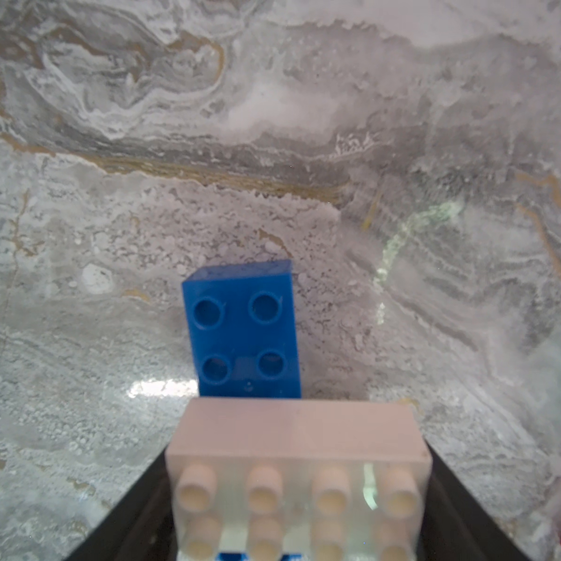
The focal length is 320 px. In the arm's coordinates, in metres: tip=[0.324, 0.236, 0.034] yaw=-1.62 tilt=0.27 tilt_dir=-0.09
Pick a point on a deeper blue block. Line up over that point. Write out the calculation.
Deeper blue block: pixel (244, 377)
Where the gripper would land: (295, 454)
Gap right in the picture: about -0.015 m
Gap up in the picture: about 0.023 m
Picture right, in the arm's axes = (cos(yaw), sin(yaw)) = (cos(-1.62), sin(-1.62)) = (-0.049, -0.999)
Picture up, in the arm's axes = (-sin(yaw), cos(yaw)) = (0.999, -0.049)
Move = gap right * picture right + gap up * picture up = -0.015 * (-0.049, -0.999) + 0.023 * (0.999, -0.049) = (0.024, 0.014) m
Target = tip + move = (0.324, 0.236) + (0.024, 0.014) = (0.348, 0.250) m
Length of the move = sqrt(0.024^2 + 0.014^2) = 0.028 m
Lined up before moving (within 0.02 m)? 0.028 >= 0.02, so no
